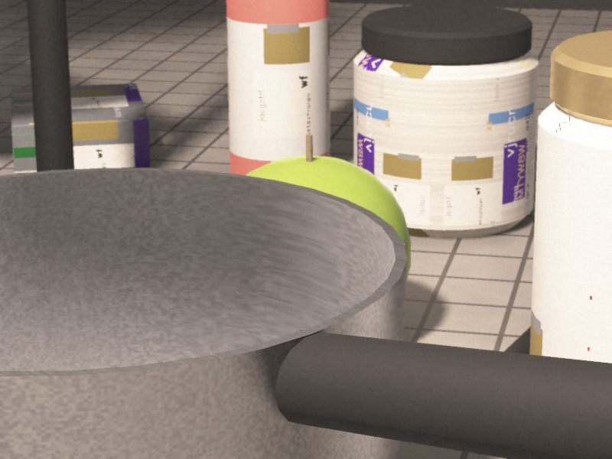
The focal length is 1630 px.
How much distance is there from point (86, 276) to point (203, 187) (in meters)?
0.05

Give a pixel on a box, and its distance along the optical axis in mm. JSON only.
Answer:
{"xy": [96, 128], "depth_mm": 862}

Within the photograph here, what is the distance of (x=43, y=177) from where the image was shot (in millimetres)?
509

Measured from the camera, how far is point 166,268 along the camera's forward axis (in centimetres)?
51.9

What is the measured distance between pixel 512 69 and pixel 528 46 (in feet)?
0.06

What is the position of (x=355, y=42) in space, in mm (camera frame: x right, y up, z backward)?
(36, 138, -1201)

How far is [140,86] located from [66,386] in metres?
0.72

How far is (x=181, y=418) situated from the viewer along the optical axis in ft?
1.19

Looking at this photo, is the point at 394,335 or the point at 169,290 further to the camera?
the point at 169,290

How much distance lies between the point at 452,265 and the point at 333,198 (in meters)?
0.24

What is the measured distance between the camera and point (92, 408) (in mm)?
356

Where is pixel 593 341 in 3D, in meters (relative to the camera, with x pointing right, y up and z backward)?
(0.076, -0.030, -0.430)

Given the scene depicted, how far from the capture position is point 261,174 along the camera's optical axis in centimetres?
60.8

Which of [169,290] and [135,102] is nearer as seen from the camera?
[169,290]

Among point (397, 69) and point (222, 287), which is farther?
point (397, 69)

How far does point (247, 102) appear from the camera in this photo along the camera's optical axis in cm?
82.3

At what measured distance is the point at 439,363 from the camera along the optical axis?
0.34m

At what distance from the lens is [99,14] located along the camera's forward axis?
4.337 feet
